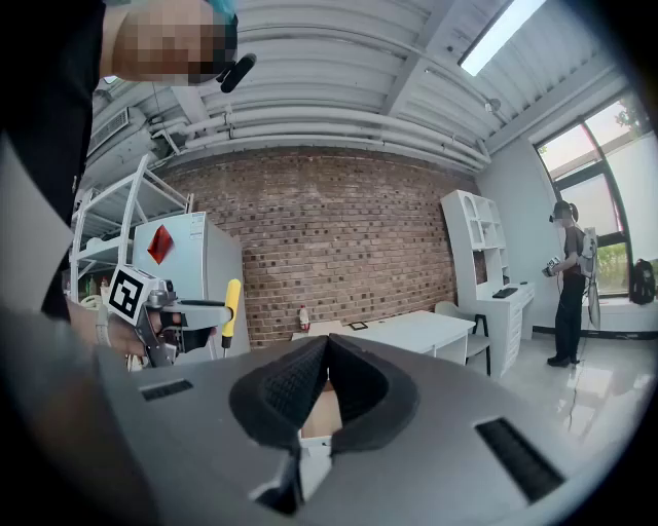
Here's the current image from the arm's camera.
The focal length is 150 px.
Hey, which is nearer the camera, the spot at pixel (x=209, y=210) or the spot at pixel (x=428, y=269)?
In this photo, of the spot at pixel (x=209, y=210) and the spot at pixel (x=428, y=269), the one closer to the camera is the spot at pixel (x=209, y=210).

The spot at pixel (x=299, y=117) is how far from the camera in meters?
From the viewpoint of this photo, the spot at pixel (x=299, y=117) is 1.08 metres away.

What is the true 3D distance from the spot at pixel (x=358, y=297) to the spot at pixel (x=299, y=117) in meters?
Going straight from the spot at pixel (x=358, y=297) to the spot at pixel (x=299, y=117) covers 1.70 metres.

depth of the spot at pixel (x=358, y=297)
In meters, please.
The distance from the camera to the spot at pixel (x=358, y=297) is 1.30 metres.

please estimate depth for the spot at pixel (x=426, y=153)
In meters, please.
The spot at pixel (x=426, y=153) appears at a camera distance of 1.51 metres.

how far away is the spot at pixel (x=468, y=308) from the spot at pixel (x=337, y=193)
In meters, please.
The actual distance between the spot at pixel (x=337, y=193) and the spot at pixel (x=468, y=308) is close to 1.78 metres.

